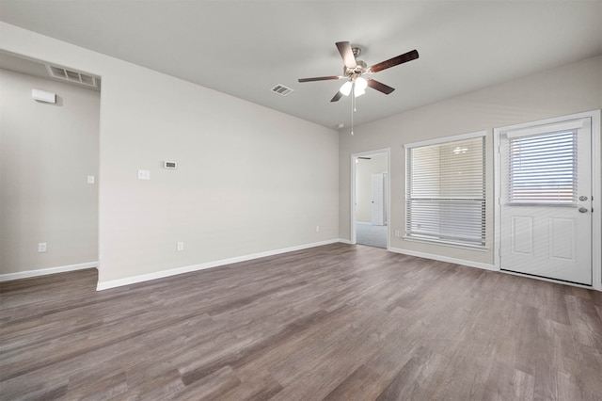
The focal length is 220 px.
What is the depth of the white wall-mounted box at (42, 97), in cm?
322.3
